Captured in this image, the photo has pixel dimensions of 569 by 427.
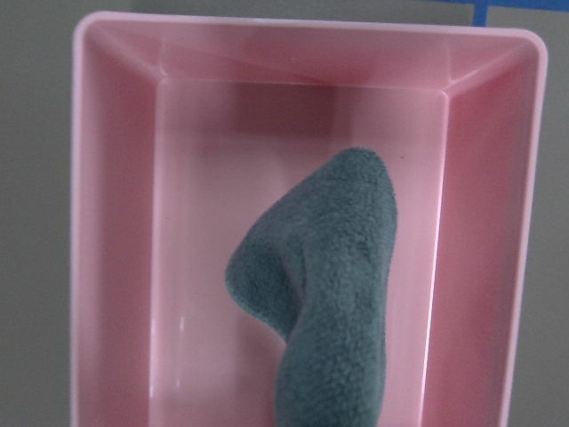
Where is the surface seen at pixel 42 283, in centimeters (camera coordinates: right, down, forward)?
(-19.5, 5.7, 32.9)

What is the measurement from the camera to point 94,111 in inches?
8.98

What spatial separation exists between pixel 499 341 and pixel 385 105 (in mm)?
180

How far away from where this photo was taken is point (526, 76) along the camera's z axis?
0.737 feet

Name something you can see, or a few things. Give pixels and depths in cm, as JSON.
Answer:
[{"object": "dark grey cloth", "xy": [334, 294], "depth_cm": 13.0}]

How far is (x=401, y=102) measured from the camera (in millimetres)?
314

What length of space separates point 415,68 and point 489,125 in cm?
6.0

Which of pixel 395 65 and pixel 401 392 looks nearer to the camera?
pixel 395 65

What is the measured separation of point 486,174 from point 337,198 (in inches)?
5.94

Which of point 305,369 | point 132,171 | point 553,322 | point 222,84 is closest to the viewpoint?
point 305,369

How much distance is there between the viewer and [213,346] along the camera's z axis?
0.331 metres

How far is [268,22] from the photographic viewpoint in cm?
21.4

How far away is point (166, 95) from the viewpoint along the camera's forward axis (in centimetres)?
31.1

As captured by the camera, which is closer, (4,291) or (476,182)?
(476,182)

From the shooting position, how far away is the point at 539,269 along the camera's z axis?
329 millimetres

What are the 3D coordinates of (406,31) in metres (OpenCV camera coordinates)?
(0.063, -0.094, 0.215)

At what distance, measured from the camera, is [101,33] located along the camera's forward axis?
221 millimetres

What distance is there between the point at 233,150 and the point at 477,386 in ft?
0.766
